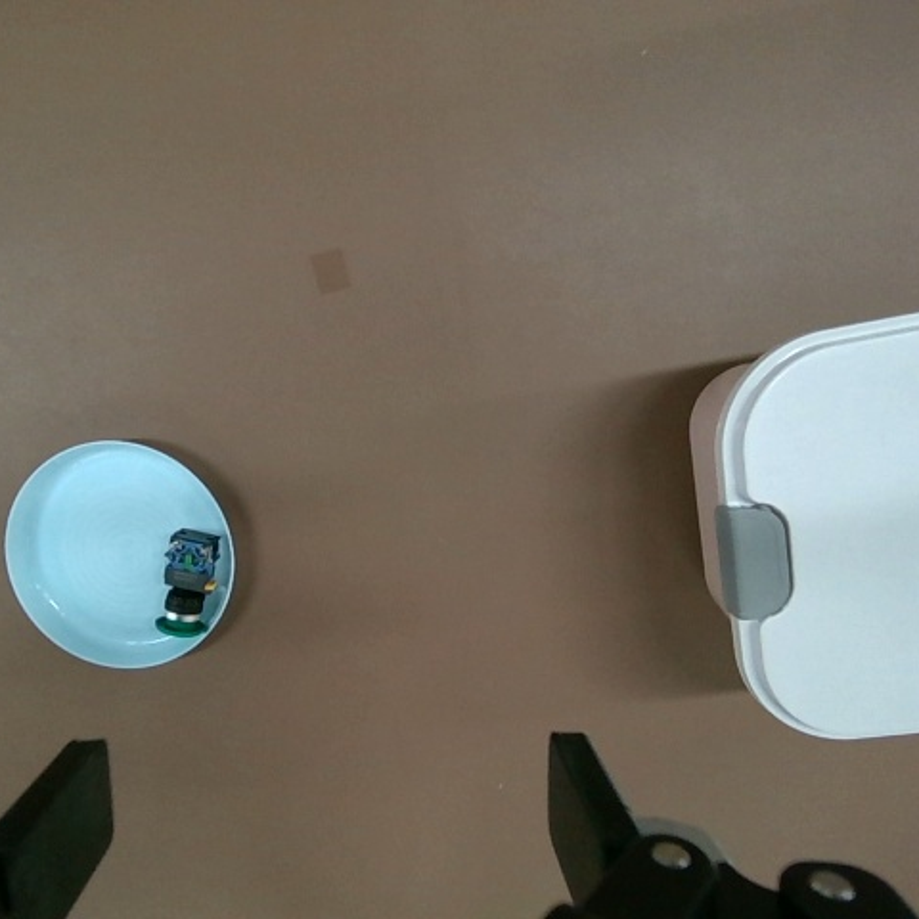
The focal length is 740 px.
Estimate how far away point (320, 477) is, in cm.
57.6
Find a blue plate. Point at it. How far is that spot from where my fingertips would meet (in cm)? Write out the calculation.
Where the fingertips would meet: pixel (334, 748), depth ≈ 16.4 cm
Blue plate: pixel (79, 556), depth ≈ 60.0 cm
Forward = object depth - fingertip depth = 60.0 - 16.4 = 43.6 cm
Right of the fingertips ≈ -23.4 cm
Down from the fingertips ≈ 0.9 cm
Straight-line distance = sqrt(forward^2 + right^2 + down^2) = sqrt(43.6^2 + (-23.4)^2 + 0.9^2) = 49.5 cm
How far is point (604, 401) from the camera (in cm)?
55.1
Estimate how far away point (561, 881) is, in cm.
61.6
